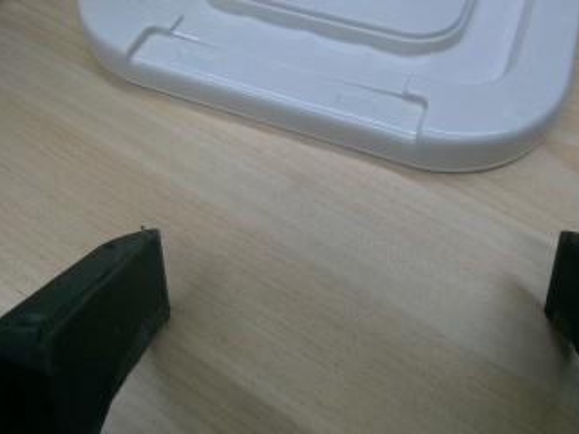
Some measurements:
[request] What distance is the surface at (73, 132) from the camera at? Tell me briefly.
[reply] 5.1 in, roughly.
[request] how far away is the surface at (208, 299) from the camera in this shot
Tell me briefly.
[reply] Around 3.9 in.
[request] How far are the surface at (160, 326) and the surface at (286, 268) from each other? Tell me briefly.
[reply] 1.3 in or so.
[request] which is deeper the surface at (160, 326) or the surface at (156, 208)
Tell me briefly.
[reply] the surface at (156, 208)
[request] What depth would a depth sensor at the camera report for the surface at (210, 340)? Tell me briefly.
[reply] I'd say 3.7 in.
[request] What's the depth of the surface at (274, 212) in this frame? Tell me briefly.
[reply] Roughly 4.3 in.
